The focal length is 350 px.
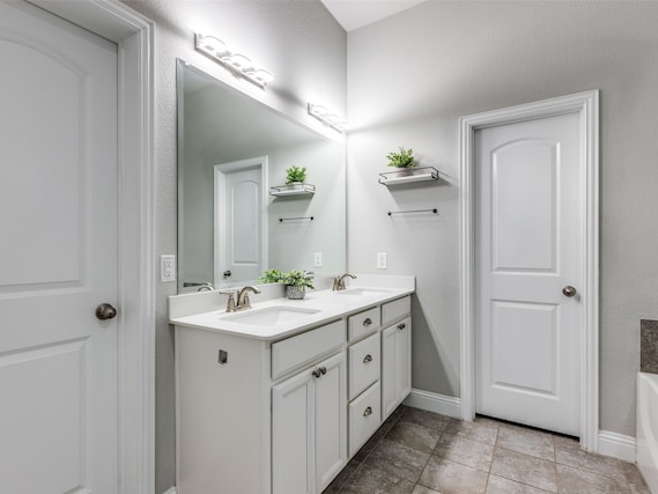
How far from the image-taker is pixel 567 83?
7.23ft

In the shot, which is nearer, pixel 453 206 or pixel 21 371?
pixel 21 371

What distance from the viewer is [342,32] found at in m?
2.94

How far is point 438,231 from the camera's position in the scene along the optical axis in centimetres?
258

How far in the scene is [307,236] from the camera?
2.50m

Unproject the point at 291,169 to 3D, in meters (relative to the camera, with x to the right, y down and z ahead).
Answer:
(-0.26, -0.53, 2.40)

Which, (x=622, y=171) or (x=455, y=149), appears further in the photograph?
(x=455, y=149)

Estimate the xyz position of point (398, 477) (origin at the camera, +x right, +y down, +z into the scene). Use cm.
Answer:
(35, 118, 183)

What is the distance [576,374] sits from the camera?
224cm

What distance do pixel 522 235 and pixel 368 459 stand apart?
170 cm

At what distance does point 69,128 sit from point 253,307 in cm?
112

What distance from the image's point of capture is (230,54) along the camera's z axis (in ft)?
5.82

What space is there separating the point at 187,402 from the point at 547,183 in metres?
2.41

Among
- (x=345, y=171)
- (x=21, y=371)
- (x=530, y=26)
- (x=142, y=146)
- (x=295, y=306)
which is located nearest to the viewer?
(x=21, y=371)

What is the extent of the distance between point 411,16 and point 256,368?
2.76 m

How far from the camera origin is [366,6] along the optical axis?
2.70 m

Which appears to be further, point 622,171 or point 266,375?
point 622,171

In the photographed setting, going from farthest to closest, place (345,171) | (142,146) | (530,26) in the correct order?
(345,171), (530,26), (142,146)

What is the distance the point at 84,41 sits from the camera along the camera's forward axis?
4.43 feet

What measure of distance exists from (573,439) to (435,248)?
143 centimetres

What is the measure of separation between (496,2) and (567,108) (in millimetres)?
873

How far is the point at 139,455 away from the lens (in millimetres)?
1409

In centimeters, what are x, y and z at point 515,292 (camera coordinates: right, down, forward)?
(124, 30, 243)
